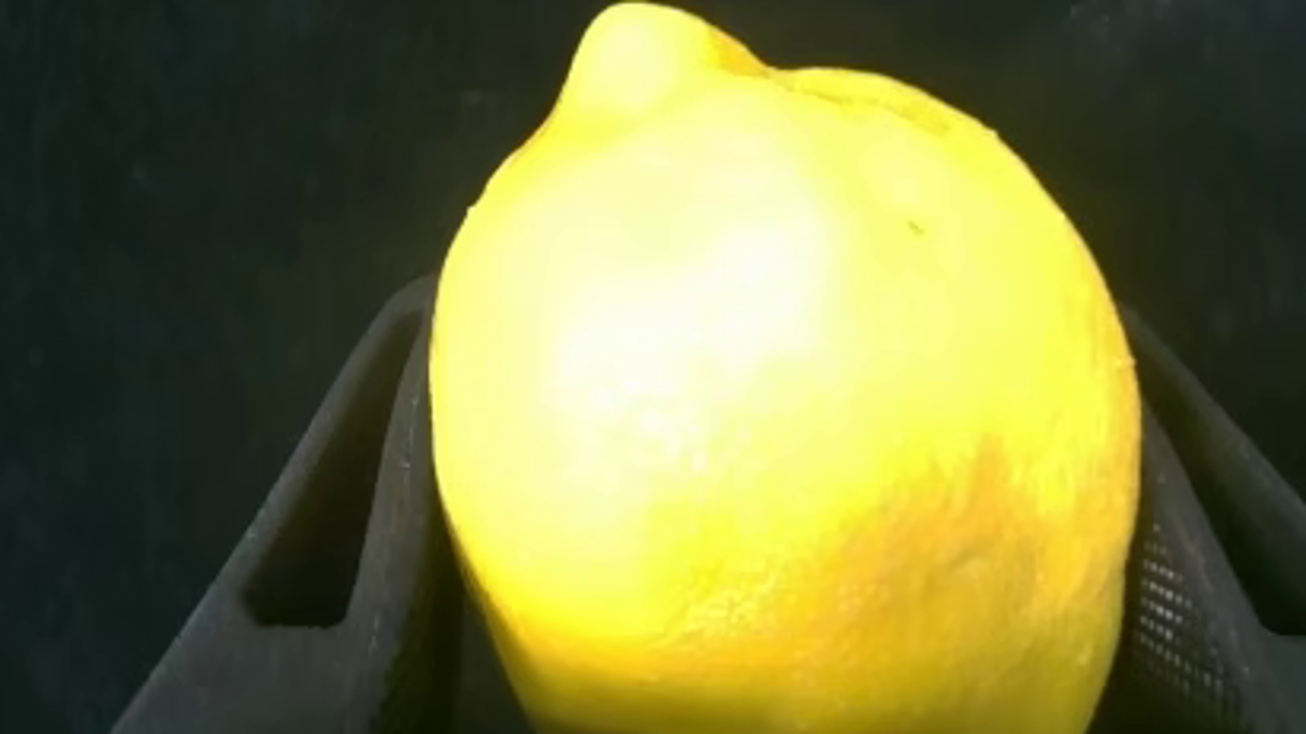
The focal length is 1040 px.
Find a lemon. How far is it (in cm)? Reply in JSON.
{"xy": [786, 370], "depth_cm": 7.6}
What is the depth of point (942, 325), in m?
0.080
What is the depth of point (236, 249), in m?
0.133
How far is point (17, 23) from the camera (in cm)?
13.2
